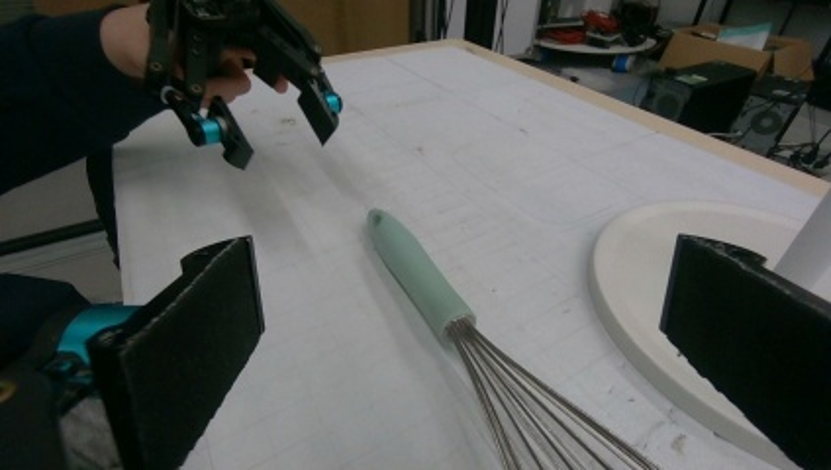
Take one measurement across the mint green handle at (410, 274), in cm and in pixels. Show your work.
True span ≈ 2.2 cm
Edges: (399, 283), (429, 260)
Span in the image = √((429 − 399)² + (283 − 260)²) = 38 px
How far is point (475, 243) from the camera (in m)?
0.300
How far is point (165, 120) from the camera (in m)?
0.465
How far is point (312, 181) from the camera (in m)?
0.366
